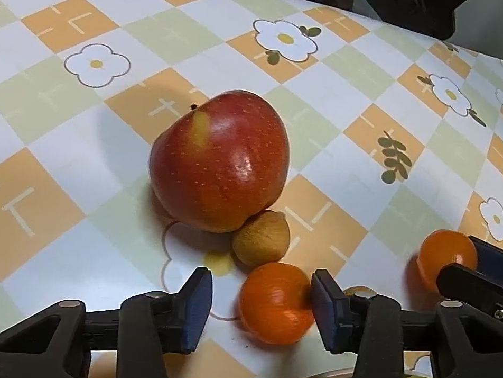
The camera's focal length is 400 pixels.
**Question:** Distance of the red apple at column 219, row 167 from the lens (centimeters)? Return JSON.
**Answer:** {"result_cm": 16.2}

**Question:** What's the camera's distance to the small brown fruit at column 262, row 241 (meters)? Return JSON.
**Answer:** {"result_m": 0.179}

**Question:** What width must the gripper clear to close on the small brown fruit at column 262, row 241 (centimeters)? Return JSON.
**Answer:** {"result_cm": 2.8}

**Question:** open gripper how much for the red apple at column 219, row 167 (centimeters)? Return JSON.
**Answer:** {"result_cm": 6.8}

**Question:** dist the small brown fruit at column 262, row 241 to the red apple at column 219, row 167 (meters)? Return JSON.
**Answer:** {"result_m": 0.041}

